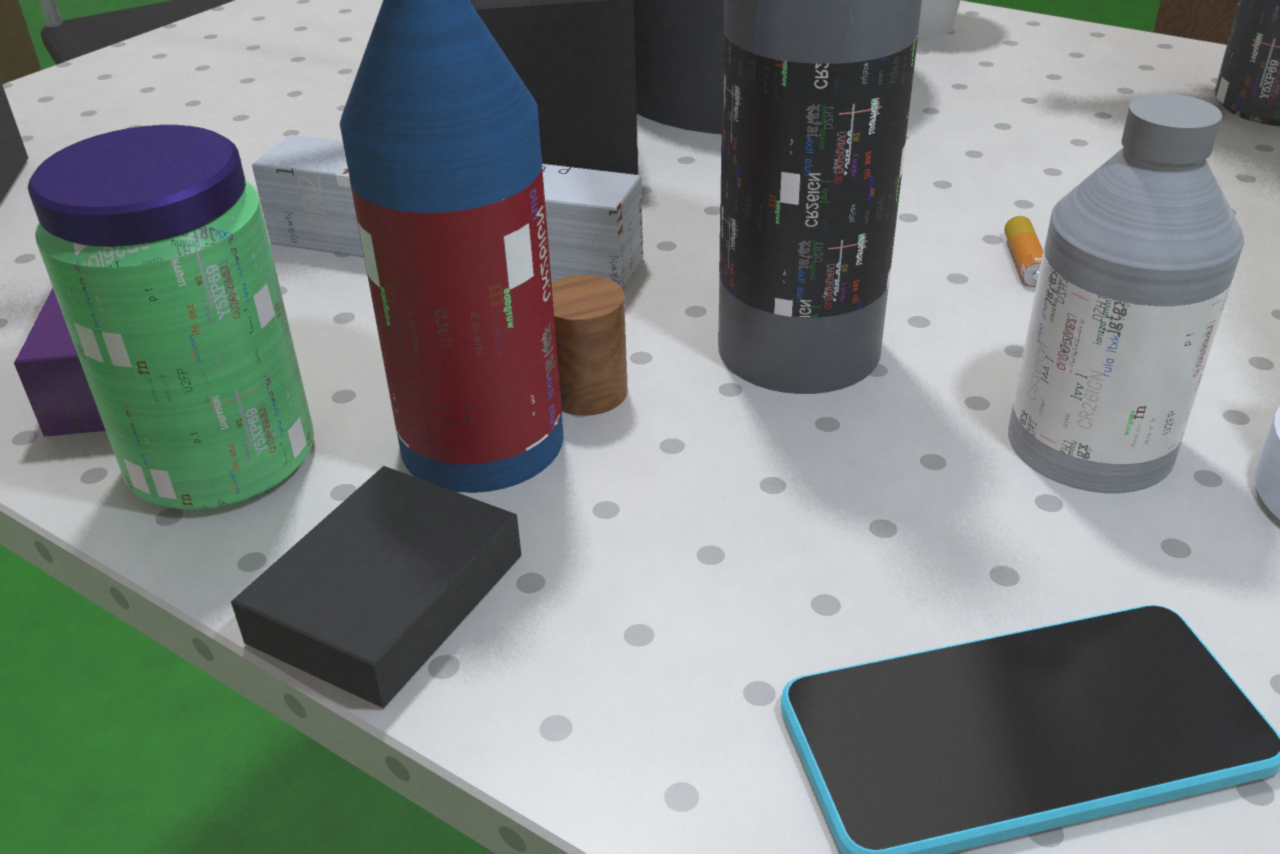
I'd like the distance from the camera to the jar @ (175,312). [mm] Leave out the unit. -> 422
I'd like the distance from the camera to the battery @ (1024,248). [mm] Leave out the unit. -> 607
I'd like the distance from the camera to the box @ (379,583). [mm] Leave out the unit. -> 413
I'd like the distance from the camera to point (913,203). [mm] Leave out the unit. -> 677
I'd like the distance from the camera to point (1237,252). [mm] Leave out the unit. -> 423
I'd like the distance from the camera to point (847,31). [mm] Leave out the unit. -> 436
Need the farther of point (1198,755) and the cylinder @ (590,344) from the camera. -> cylinder @ (590,344)
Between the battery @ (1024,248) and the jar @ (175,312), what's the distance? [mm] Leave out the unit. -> 406
